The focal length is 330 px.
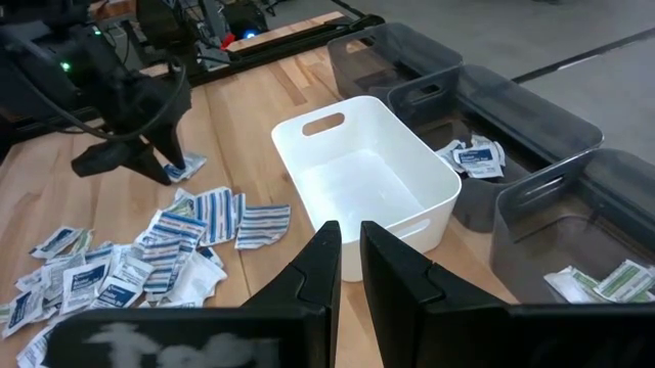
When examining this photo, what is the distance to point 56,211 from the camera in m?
0.470

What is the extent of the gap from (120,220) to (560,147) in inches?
21.27

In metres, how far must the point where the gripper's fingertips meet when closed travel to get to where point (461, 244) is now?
0.265

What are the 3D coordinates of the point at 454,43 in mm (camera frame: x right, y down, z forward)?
(1018, -1097, 2589)

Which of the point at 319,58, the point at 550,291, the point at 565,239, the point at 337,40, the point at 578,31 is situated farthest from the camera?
the point at 578,31

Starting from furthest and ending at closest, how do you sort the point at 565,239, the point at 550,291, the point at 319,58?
1. the point at 319,58
2. the point at 565,239
3. the point at 550,291

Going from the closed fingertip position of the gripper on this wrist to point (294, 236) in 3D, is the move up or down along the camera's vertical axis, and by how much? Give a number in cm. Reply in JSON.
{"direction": "down", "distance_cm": 4.2}

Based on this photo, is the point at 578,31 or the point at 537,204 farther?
the point at 578,31

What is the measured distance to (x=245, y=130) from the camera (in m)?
0.546

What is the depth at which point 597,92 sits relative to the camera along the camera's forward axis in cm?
190.1

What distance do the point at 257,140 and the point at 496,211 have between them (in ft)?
1.189

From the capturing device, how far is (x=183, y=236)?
0.388 metres

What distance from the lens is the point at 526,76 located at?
2.107m

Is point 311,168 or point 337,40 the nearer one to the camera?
point 311,168

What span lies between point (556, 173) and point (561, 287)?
9.9cm

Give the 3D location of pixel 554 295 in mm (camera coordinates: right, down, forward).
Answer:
(193, 95, 277)

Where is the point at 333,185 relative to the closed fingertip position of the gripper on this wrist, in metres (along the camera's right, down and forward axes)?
(-0.001, -0.015, 0.315)

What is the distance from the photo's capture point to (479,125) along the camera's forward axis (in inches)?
17.81

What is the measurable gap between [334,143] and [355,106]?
0.056 m

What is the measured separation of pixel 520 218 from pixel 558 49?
2.614 meters

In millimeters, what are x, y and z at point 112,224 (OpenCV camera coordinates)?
(-281, 55, 434)

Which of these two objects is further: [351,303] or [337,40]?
[337,40]

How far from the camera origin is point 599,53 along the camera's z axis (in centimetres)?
217.1

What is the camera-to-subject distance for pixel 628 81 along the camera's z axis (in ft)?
6.335

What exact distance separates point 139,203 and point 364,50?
1.461 ft

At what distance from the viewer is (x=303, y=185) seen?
42.7 cm

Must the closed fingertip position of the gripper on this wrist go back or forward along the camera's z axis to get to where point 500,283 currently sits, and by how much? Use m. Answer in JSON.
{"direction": "forward", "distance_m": 0.193}
